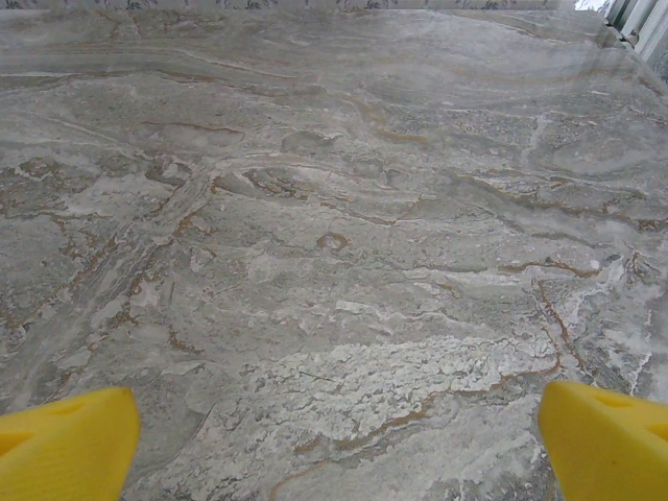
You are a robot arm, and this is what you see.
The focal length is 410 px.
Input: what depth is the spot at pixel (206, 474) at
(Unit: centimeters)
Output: 13.7
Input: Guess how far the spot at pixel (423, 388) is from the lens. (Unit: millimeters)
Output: 155
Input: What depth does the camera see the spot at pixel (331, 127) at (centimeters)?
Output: 25.4
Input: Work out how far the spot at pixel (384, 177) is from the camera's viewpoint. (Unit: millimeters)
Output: 227
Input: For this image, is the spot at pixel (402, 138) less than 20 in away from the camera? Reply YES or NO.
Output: YES
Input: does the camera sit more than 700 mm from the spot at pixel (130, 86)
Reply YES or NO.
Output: NO
